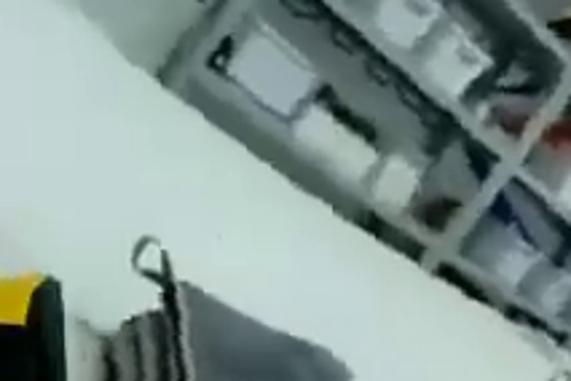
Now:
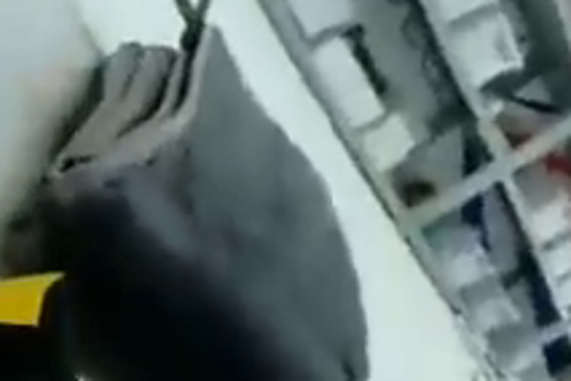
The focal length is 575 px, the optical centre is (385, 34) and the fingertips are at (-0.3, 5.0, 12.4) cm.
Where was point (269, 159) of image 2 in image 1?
[277, 377]
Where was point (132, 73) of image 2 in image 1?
[139, 375]
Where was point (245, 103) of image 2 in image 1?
[239, 332]
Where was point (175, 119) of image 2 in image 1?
out of view
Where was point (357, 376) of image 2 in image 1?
out of view
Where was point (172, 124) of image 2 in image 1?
out of view
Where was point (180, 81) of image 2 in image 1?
[178, 373]
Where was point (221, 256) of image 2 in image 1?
out of view
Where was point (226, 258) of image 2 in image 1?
out of view
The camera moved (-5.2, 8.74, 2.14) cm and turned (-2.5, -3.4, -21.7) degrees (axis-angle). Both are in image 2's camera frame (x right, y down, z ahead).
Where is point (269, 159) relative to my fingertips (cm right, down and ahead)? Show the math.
In image 1: (277, 377)
Lens distortion: too large to triangulate
Depth ≈ 27.7 cm
Right of the camera ≈ -5.8 cm
Down from the camera ≈ 6.2 cm
Offset = (right, down, depth) - fingertips = (-5.8, 6.2, 27.7) - (-0.3, 5.0, 12.4) = (-5.5, 1.2, 15.3) cm
Between the fingers? no
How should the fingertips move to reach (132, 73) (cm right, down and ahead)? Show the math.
In image 1: (139, 375)
Lens distortion: too large to triangulate
Depth ≈ 23.0 cm
Right of the camera ≈ -10.9 cm
Down from the camera ≈ 1.7 cm
Offset = (right, down, depth) - fingertips = (-10.9, 1.7, 23.0) - (-0.3, 5.0, 12.4) = (-10.6, -3.3, 10.6) cm
Between the fingers? no
